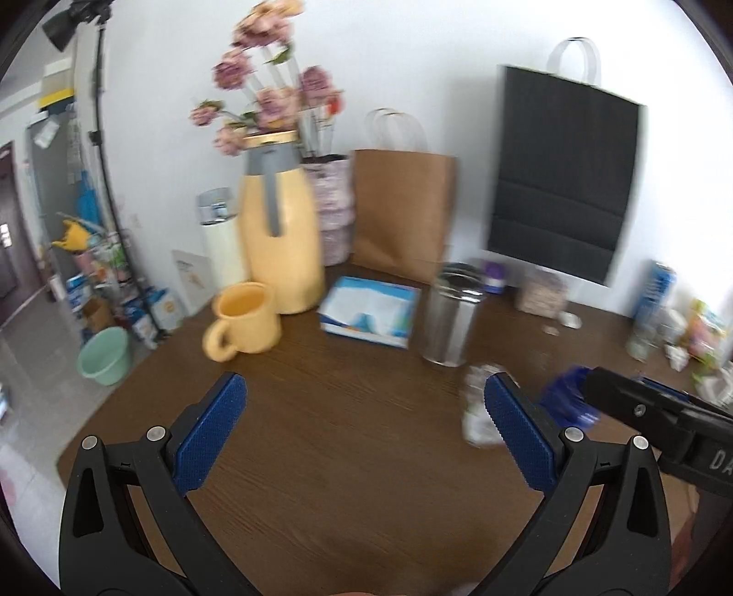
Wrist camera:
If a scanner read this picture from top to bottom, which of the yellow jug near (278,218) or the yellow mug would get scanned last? the yellow mug
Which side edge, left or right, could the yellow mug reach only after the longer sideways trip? right
